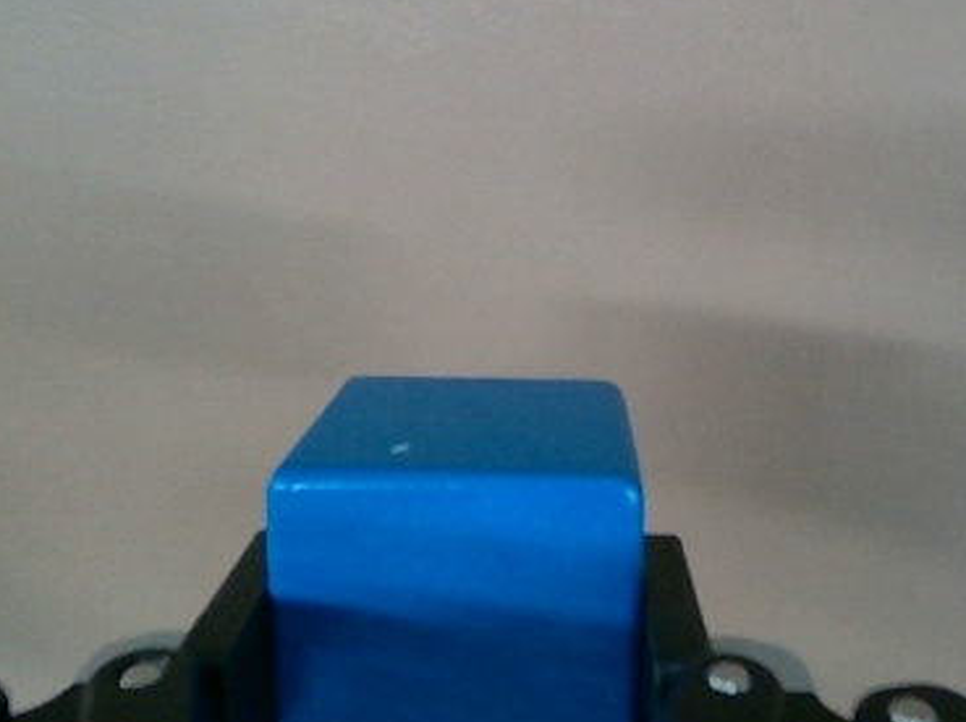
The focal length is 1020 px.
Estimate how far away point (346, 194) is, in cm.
31.4
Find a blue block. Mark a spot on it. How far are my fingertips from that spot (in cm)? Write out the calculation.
Where the fingertips would meet: at (474, 589), depth ≈ 16.4 cm
Blue block: at (448, 636), depth ≈ 13.3 cm
Forward = object depth - fingertip depth = 13.3 - 16.4 = -3.1 cm
Right of the fingertips ≈ -0.1 cm
Down from the fingertips ≈ -0.5 cm
Distance = √(forward² + right² + down²) = √((-3.1)² + (-0.1)² + (-0.5)²) = 3.1 cm
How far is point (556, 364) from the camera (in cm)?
31.7
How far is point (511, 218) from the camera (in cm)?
30.8
